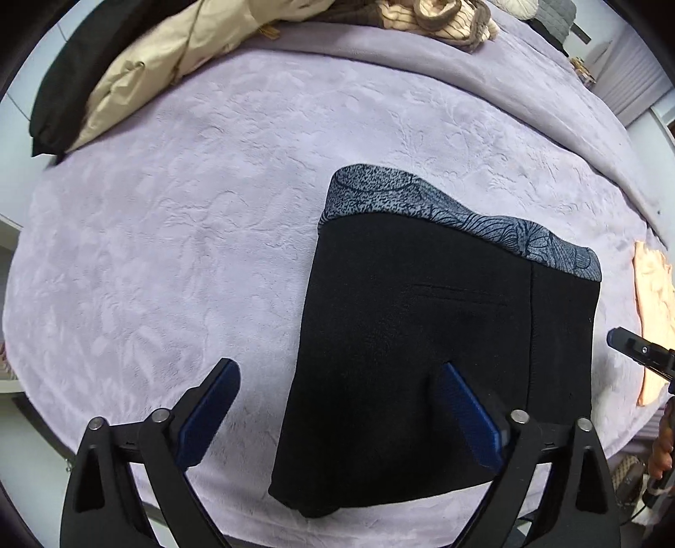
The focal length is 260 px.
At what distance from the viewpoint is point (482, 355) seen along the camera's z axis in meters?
0.155

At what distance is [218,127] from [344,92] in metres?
0.154

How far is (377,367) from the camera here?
0.147 metres

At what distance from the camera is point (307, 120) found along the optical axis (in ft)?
0.781

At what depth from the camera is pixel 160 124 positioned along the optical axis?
0.227m

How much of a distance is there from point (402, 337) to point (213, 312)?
0.494 ft

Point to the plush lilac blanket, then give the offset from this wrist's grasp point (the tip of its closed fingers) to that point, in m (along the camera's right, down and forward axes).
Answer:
(190, 236), offset (-0.137, -0.082, 0.079)

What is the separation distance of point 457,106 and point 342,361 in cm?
34.8

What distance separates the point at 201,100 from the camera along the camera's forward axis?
22.7 centimetres

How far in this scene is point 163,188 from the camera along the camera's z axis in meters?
0.215

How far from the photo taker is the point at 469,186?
0.240 metres

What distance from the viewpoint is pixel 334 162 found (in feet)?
0.754

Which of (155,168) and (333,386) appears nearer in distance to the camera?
(333,386)

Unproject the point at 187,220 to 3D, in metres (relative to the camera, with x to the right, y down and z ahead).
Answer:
(-0.144, -0.064, 0.212)

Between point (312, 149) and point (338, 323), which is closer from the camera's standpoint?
point (338, 323)

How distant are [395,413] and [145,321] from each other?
8.61 inches

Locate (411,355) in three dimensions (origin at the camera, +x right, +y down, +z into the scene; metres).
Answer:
(0.043, 0.040, 0.150)
